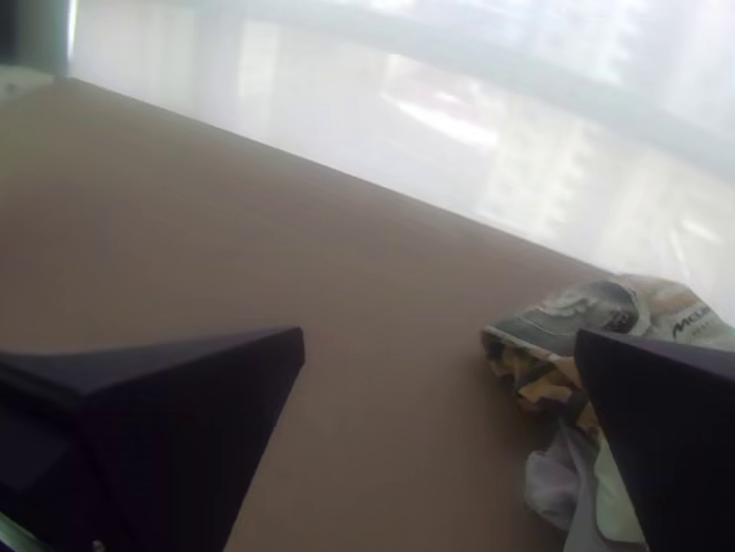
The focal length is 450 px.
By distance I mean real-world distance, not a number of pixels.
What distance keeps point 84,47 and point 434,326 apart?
1016mm

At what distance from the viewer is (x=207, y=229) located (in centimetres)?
39.6

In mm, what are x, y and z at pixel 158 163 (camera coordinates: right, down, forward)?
(-243, -119, 456)

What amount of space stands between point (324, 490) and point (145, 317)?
7.41 inches

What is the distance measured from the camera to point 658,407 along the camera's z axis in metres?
0.07

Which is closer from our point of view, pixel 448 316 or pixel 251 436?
pixel 251 436

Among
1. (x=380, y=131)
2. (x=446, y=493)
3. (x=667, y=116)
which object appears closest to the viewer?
(x=446, y=493)

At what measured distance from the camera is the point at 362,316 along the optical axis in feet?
1.15

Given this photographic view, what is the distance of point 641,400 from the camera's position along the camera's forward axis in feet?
0.23

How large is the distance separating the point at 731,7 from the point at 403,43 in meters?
0.47

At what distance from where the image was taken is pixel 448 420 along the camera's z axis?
0.29m

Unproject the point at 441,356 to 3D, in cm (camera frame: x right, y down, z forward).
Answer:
(5.4, 6.1, 33.0)

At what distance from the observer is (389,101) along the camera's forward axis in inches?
24.14

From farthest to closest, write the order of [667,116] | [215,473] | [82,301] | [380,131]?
[380,131] → [667,116] → [82,301] → [215,473]

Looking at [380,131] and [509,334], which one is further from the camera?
[380,131]

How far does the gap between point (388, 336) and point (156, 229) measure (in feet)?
0.78

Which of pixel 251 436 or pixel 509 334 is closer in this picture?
pixel 251 436

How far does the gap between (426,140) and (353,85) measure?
0.14 m

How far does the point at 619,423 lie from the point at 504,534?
0.20 meters

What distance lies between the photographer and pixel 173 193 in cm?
42.5

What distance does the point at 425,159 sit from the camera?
0.65 meters

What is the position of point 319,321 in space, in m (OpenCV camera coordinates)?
(-0.037, 0.035, 0.342)

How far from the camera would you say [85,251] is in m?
0.35
